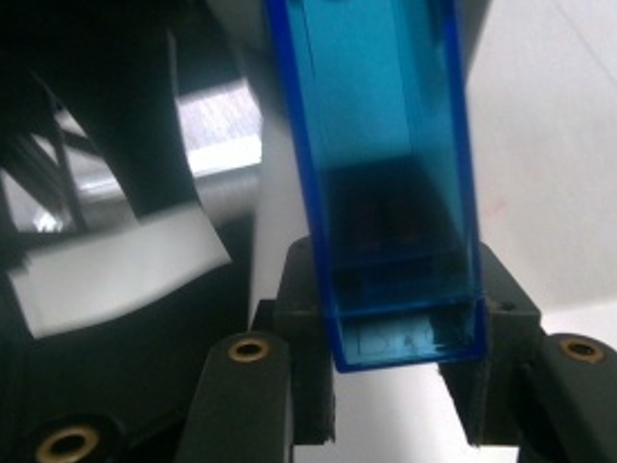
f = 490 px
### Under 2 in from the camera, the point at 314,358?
No

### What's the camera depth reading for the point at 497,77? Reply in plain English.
Its depth is about 10.7 in.

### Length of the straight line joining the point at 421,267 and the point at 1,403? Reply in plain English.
Around 8.5 in.

